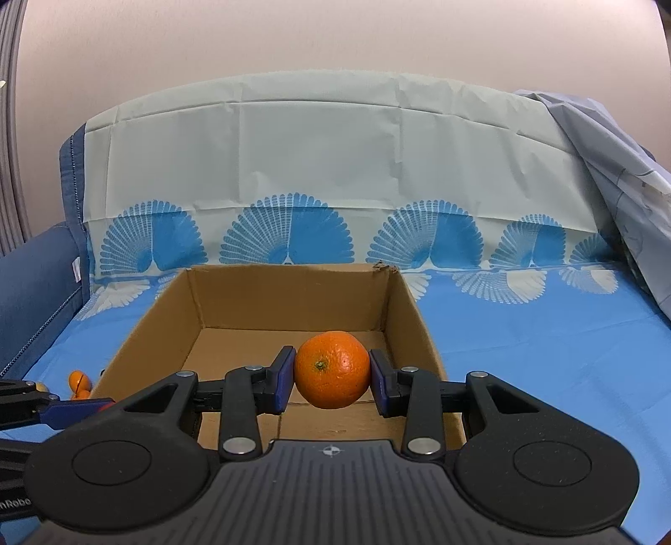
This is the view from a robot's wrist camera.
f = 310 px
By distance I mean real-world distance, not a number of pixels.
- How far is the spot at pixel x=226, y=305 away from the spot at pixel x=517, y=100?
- 80.1 cm.
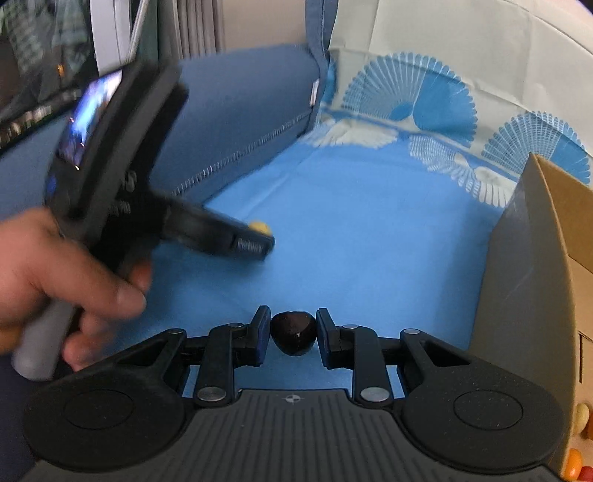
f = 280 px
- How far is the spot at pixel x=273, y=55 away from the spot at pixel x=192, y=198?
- 31.6 cm.
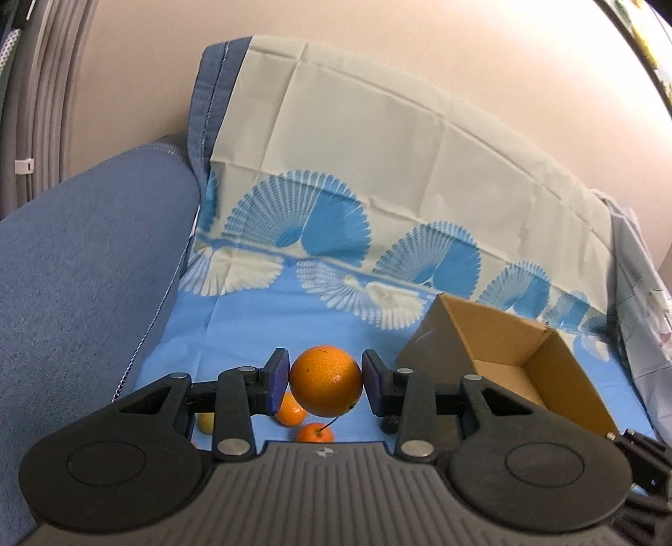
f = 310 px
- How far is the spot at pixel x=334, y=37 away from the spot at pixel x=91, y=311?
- 70.2 cm.
